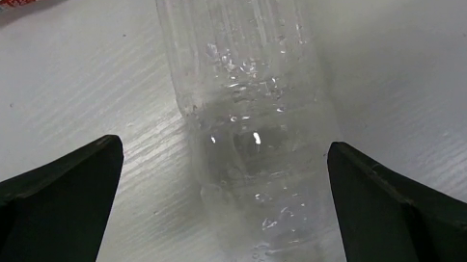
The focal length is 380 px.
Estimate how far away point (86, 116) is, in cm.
21.4
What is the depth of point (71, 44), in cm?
21.4
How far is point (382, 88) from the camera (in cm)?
19.8
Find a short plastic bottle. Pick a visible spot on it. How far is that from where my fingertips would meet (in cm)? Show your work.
Where the fingertips would meet: pixel (222, 149), depth ≈ 14.9 cm
Short plastic bottle: pixel (254, 103), depth ≈ 20.3 cm
Forward = object depth − fingertip depth = 20.3 − 14.9 = 5.4 cm
Right of the fingertips ≈ 1.5 cm
Down from the fingertips ≈ -1.8 cm
Total distance = √(forward² + right² + down²) = √(5.4² + 1.5² + (-1.8)²) = 5.9 cm
